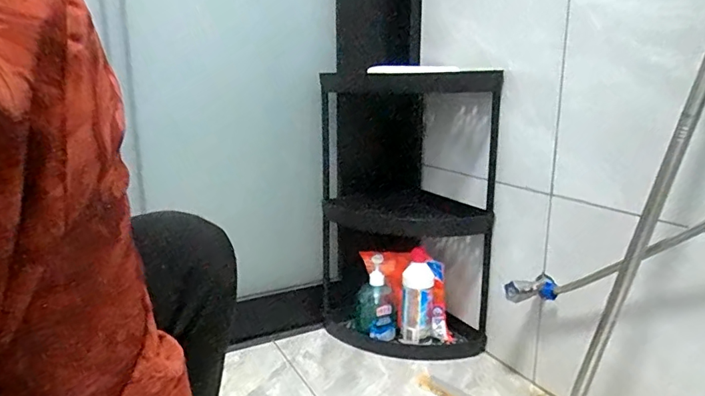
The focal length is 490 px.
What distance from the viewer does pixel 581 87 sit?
0.768m

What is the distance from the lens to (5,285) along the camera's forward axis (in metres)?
0.217

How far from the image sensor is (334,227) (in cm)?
106.3

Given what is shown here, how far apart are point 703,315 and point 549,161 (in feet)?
1.029

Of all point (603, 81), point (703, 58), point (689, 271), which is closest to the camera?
point (703, 58)

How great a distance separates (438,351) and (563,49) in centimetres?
62.8

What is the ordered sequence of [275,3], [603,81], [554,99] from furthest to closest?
[275,3], [554,99], [603,81]

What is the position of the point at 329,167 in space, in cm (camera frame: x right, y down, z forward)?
(-4.8, -6.5, 102.8)

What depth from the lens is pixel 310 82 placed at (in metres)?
1.004

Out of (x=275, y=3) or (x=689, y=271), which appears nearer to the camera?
(x=689, y=271)

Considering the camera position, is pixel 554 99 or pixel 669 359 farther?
pixel 554 99

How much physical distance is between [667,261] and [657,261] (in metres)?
0.012

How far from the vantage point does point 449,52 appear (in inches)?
40.90

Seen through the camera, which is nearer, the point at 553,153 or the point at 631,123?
the point at 631,123

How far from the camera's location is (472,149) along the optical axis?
98.3 cm

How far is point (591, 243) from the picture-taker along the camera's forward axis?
77.5cm

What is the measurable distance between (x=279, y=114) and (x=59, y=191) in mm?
840

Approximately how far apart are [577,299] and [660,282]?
0.145 m

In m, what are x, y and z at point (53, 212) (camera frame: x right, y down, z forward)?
(-0.132, 0.006, 0.218)

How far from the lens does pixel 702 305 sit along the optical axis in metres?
0.638

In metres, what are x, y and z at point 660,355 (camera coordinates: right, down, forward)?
(0.440, 0.225, 0.702)

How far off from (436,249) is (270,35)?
584 mm

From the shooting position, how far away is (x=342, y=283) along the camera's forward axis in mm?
1109
